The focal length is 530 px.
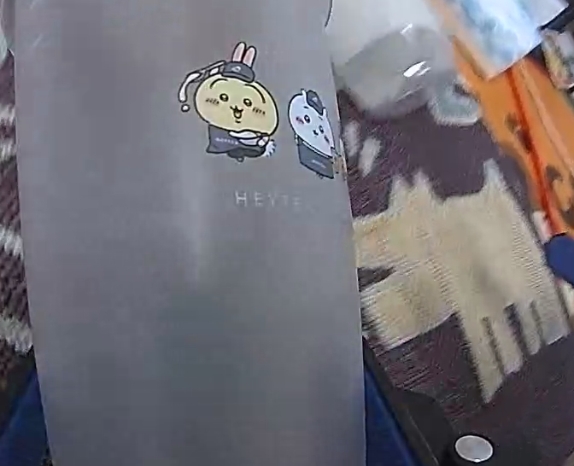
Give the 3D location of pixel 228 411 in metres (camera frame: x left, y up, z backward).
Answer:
(0.009, -0.029, -0.081)

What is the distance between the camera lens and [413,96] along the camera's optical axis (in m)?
0.286

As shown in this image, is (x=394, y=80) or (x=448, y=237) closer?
(x=394, y=80)

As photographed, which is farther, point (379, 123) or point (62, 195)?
point (379, 123)

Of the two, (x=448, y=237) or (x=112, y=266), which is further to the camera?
(x=448, y=237)

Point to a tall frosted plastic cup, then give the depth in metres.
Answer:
(190, 222), 0.083 metres

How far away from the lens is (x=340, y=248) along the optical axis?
103 millimetres

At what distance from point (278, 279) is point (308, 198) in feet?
0.057

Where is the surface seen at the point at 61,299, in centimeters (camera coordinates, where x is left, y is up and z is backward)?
(3.8, -1.2, -8.5)

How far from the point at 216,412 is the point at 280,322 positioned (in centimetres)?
1.8

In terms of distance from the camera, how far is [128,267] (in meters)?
0.081

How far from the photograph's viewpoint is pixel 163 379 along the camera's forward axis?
79mm

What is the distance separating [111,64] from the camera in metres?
0.086

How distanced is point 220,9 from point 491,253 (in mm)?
272

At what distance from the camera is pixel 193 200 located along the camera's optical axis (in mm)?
84

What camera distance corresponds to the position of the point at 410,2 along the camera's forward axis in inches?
9.84

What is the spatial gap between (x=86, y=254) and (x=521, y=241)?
0.326 meters

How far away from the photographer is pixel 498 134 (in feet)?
1.380
